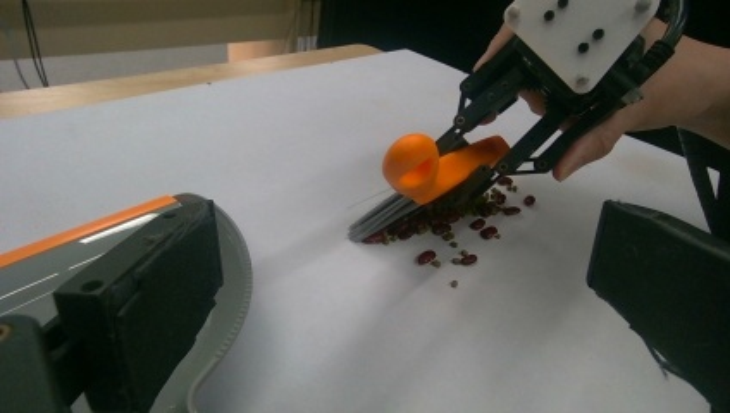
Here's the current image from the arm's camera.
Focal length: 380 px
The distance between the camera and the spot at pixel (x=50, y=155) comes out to 278 mm.
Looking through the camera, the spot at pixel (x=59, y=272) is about 195 mm away.
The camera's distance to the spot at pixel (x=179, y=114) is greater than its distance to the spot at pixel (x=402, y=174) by 142 mm.
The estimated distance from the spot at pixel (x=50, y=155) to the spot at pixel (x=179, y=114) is 112 mm.
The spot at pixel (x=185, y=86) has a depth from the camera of 409 mm.
